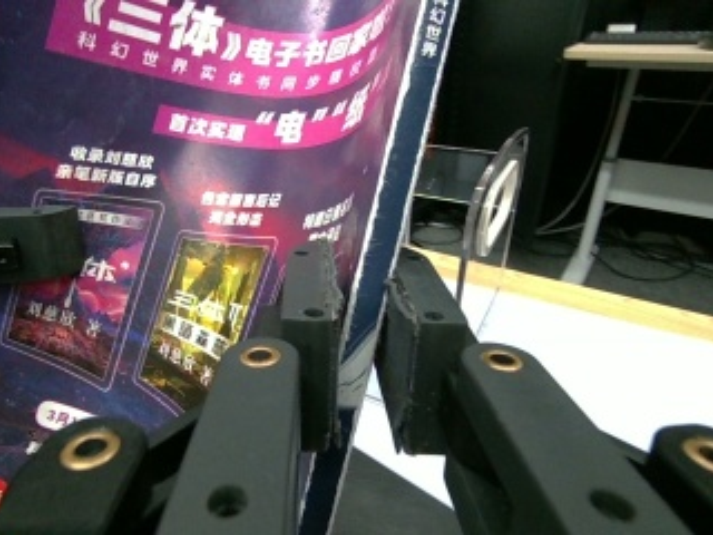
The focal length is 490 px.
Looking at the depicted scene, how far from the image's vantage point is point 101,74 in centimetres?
13.9

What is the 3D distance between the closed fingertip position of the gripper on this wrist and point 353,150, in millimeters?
48

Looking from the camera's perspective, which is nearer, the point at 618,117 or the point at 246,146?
the point at 246,146

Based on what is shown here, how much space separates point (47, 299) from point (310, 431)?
0.119 meters

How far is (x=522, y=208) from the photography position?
5.462ft

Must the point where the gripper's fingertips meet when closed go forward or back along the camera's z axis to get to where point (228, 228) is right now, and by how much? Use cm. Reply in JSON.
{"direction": "forward", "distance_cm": 4.3}

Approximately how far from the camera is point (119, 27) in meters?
0.137

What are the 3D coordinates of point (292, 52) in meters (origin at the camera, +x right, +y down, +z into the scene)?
(-0.019, -0.064, 0.143)

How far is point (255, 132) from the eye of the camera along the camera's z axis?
14.9 cm

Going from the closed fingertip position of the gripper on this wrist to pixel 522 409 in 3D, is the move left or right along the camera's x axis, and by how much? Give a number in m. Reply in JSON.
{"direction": "right", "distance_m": 0.022}

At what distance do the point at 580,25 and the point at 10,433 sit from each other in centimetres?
157.5

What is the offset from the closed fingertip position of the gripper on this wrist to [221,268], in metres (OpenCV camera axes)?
(-0.043, -0.006, 0.045)

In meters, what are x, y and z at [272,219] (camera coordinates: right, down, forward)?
(-0.027, -0.016, 0.155)

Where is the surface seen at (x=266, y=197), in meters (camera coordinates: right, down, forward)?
(-0.029, -0.023, 0.154)

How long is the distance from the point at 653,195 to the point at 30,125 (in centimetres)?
180.8

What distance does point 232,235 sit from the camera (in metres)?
0.156

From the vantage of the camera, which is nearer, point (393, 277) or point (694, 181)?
point (393, 277)

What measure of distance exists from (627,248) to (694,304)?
0.383 m

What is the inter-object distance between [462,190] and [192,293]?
9.93 inches

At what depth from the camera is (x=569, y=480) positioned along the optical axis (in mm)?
51

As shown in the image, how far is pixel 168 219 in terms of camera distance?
155mm

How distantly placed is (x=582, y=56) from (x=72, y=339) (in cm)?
142.7

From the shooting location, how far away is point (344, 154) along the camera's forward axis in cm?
14.5

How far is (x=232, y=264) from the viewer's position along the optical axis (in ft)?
0.518

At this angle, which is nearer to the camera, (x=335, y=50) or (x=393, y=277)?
(x=393, y=277)

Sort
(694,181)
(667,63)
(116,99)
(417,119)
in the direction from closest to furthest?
(417,119) < (116,99) < (667,63) < (694,181)

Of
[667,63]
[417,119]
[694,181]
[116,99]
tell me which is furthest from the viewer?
[694,181]
